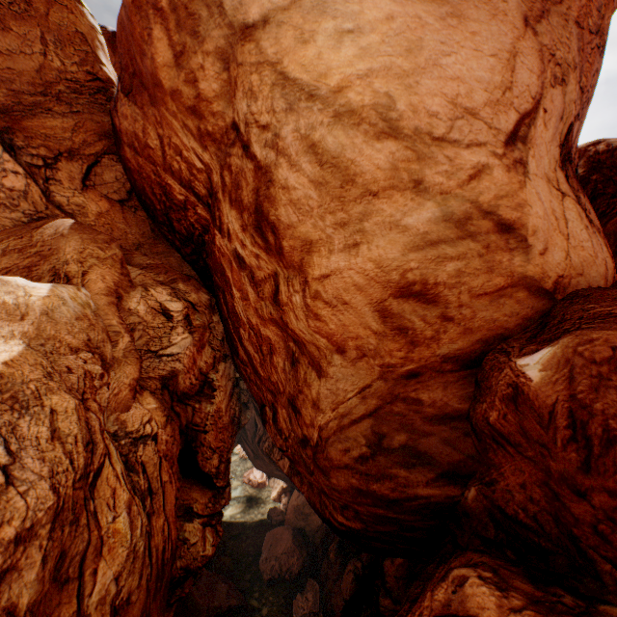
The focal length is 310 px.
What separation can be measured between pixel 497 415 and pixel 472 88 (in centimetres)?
825

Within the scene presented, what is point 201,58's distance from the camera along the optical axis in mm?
8797

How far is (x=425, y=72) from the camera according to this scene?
721 cm

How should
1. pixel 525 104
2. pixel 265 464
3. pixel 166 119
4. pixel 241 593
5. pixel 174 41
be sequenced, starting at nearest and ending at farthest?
pixel 525 104
pixel 174 41
pixel 166 119
pixel 265 464
pixel 241 593

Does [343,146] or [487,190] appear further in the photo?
[487,190]

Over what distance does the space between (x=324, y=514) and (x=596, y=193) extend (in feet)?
76.3

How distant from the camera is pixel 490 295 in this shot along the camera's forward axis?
791cm

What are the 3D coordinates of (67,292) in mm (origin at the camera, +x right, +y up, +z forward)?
(-7162, 472, 9148)

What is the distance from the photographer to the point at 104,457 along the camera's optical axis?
7.61 meters

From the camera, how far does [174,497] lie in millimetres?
9727

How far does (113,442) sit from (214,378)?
545 centimetres

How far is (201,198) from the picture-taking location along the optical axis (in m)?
12.6

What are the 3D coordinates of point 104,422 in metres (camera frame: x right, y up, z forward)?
(-5.59, -3.13, 8.46)

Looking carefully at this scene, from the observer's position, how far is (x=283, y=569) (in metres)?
22.7

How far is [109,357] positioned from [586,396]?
12.2m

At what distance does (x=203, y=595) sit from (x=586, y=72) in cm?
3271

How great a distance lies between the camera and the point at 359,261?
25.8 feet

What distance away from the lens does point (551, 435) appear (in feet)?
22.9

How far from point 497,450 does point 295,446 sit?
22.9 feet

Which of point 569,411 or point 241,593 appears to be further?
point 241,593

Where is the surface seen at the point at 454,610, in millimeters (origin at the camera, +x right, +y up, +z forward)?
(3094, -6402, 6535)

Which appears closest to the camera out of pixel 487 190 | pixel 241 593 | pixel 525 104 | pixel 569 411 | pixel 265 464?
pixel 569 411
